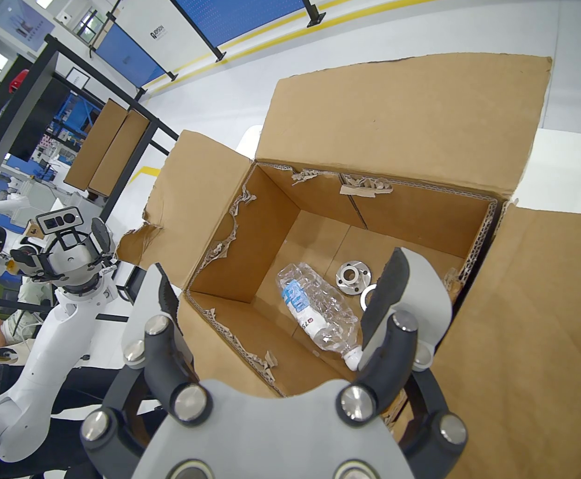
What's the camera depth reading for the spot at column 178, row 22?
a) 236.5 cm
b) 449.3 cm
a
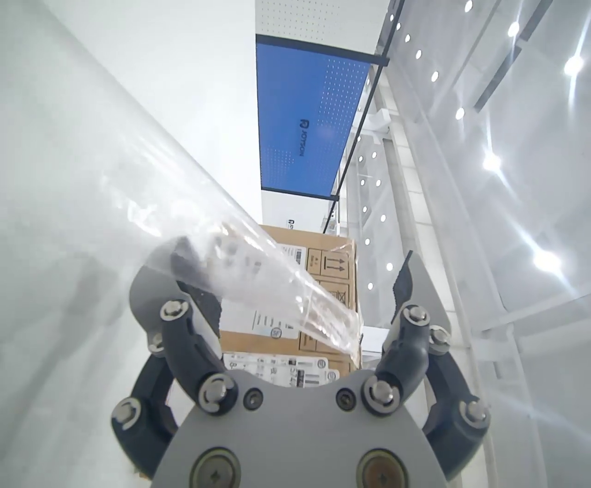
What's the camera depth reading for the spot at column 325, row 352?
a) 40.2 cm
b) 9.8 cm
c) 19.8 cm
c
